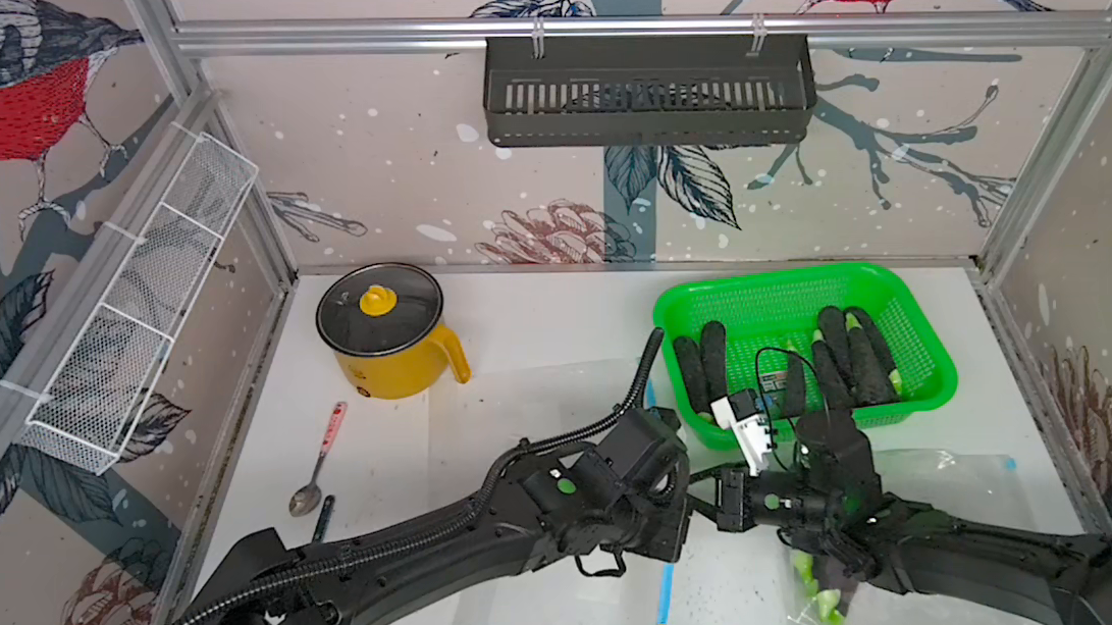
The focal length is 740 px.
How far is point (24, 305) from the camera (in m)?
0.740
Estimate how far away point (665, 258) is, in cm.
127.5
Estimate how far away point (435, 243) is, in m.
1.222
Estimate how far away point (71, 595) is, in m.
0.794
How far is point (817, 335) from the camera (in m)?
1.102
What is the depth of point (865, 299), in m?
1.102
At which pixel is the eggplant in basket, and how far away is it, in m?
(878, 378), 1.014 m
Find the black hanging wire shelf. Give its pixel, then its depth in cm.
(594, 93), 108.3 cm
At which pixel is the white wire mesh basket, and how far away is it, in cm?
(106, 368), 82.8 cm
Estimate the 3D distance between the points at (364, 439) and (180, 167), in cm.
41.2
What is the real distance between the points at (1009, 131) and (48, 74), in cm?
121.3
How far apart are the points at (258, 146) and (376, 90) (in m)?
0.208
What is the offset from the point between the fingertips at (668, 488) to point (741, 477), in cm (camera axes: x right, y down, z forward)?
6.7, -3.0, -8.6
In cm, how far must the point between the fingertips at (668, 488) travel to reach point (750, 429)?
11.9
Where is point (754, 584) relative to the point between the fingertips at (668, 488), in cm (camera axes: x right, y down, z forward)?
10.9, 12.5, 4.9
